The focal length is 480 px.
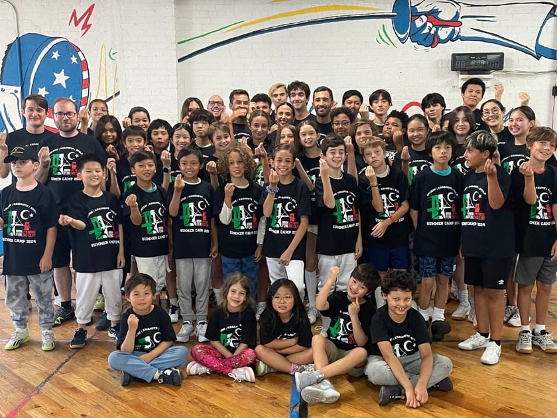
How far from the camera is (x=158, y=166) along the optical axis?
3937 millimetres

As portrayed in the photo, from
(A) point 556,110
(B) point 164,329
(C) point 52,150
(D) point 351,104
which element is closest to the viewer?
(B) point 164,329

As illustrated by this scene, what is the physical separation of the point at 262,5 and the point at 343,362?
188 inches

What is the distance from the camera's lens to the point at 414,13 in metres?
5.95

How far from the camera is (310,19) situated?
19.8 ft

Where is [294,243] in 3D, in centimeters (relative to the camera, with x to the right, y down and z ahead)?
(11, 25, 341)

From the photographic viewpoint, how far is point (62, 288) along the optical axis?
3970mm

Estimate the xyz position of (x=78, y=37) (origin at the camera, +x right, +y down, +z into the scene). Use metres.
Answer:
(-2.59, -2.22, 6.28)

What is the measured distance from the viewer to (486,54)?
229 inches

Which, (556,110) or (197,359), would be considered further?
(556,110)

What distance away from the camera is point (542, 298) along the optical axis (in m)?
3.30

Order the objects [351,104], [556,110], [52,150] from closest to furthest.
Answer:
[52,150] → [351,104] → [556,110]

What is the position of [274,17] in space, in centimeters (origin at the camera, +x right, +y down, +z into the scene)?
(-5, -240, 606)

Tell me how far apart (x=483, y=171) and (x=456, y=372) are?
1283mm

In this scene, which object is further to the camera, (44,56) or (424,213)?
(44,56)

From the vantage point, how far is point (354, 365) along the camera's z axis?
2801 millimetres

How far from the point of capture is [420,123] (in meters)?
3.65

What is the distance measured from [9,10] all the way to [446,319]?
20.9 feet

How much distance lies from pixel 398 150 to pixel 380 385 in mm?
1905

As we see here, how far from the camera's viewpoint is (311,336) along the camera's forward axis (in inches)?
117

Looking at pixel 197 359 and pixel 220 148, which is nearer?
pixel 197 359

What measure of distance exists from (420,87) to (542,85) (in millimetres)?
1480

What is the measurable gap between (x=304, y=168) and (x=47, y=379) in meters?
2.22
